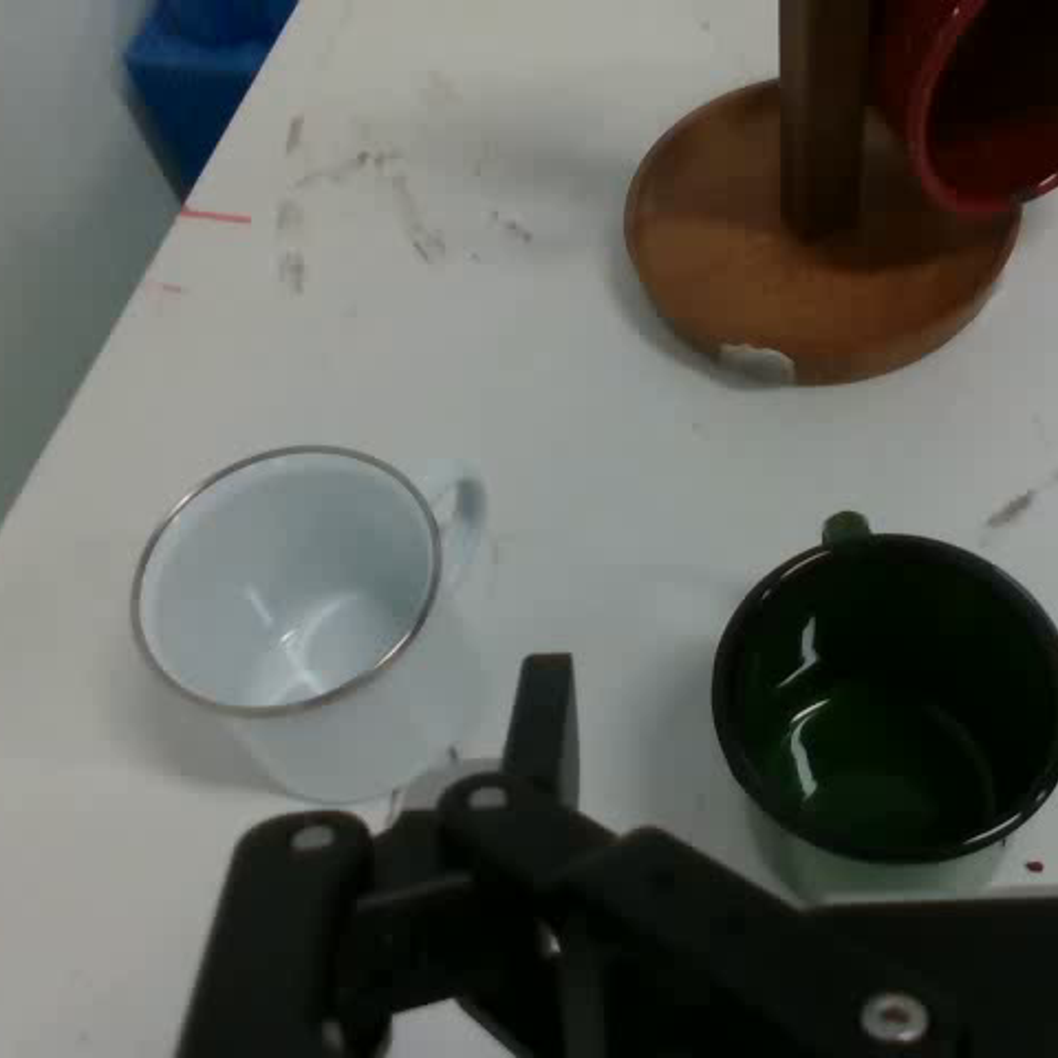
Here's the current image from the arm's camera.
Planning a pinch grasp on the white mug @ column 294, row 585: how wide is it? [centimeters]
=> 8.7 centimeters
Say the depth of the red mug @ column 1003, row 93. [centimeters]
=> 47.7 centimeters
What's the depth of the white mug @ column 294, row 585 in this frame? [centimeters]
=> 42.7 centimeters
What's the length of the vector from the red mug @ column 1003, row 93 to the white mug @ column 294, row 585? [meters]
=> 0.300 meters
